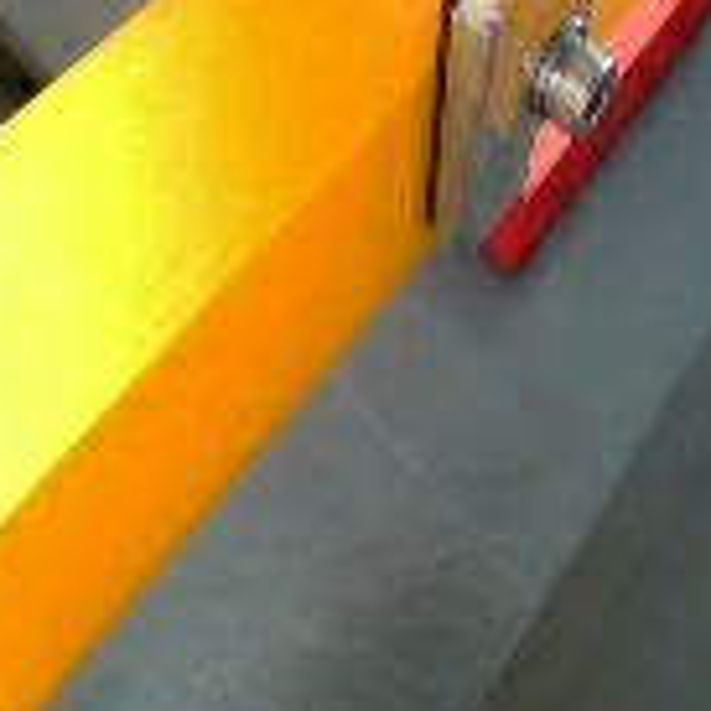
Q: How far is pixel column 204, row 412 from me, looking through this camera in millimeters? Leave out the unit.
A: 119
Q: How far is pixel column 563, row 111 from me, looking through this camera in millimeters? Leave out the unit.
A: 118
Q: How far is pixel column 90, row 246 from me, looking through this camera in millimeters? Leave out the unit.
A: 111
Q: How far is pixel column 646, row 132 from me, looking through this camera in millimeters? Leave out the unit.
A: 467
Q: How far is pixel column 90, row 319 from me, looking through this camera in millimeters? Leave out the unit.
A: 106
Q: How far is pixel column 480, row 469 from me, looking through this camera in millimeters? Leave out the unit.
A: 385
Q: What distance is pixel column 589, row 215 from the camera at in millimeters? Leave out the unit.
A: 443
